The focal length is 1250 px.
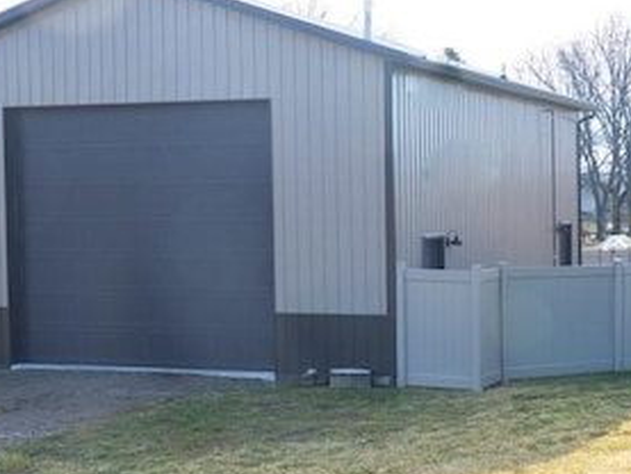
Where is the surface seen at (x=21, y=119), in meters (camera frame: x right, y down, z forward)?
(-3.97, -1.60, 17.72)

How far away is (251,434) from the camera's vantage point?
12447 millimetres

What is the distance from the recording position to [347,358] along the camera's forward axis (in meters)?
15.5

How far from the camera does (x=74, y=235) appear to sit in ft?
57.2

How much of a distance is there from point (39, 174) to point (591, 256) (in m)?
13.6

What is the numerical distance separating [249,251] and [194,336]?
1381mm

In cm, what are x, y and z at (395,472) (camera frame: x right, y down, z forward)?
(64, 190, 1002)

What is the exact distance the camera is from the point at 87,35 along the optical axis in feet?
56.1

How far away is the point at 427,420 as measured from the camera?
12.7 metres

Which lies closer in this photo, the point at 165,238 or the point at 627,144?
the point at 165,238

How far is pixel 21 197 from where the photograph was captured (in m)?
17.7

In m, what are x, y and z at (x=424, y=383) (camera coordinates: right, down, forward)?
(1.32, 1.78, 15.03)

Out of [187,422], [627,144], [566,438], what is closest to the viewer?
[566,438]

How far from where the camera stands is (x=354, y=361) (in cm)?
1546

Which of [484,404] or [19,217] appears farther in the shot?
[19,217]

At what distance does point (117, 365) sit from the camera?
1726 centimetres

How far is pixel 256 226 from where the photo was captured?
16.2 m

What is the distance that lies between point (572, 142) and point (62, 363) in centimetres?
1195

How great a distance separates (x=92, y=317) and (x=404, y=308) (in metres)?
4.65

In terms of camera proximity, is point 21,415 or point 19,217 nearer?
point 21,415

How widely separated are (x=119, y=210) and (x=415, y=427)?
6.43 metres

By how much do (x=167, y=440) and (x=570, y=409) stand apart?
4068 mm

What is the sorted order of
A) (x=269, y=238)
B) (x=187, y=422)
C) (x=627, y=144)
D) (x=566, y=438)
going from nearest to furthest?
(x=566, y=438) → (x=187, y=422) → (x=269, y=238) → (x=627, y=144)
